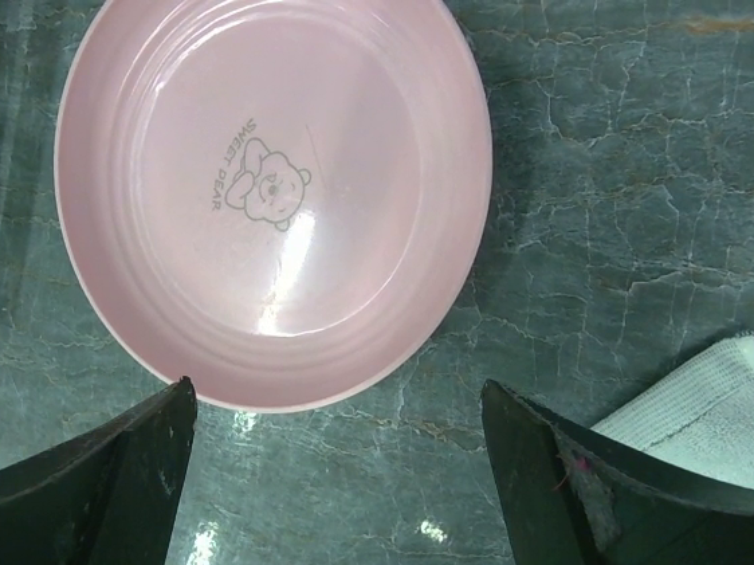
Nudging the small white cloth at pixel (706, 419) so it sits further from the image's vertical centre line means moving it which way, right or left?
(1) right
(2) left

(1) right

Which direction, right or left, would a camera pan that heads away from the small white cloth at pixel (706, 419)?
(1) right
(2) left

(2) left

